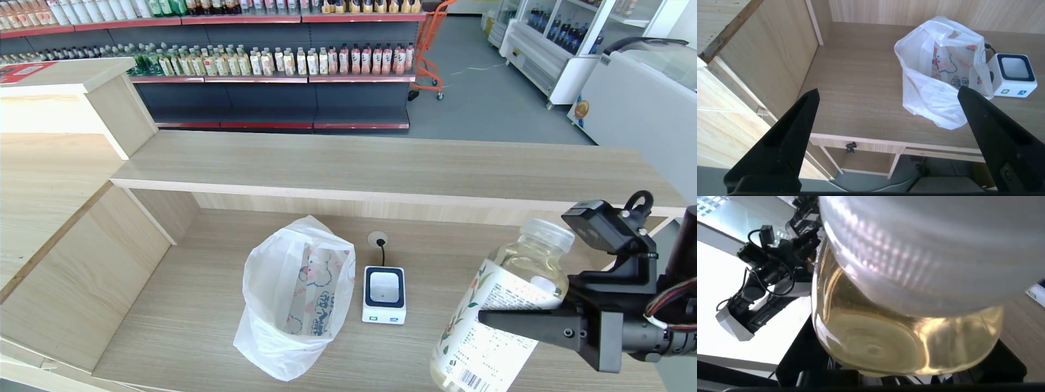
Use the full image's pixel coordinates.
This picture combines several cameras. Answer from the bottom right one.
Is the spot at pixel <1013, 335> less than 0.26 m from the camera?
No
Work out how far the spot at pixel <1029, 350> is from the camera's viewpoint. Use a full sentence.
The camera is separated from the spot at pixel <1029, 350> by 33 cm.
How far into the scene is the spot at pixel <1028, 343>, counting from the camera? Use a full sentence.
The distance from the camera to the spot at pixel <1028, 343> is 33 cm.
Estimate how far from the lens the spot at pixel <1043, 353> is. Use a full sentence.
The spot at pixel <1043, 353> has a depth from the camera of 31 cm.
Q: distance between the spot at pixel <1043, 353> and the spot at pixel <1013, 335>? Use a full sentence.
The segment joining the spot at pixel <1043, 353> and the spot at pixel <1013, 335> has a length of 5 cm.
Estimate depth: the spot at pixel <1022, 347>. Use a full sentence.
The camera is separated from the spot at pixel <1022, 347> by 34 cm.
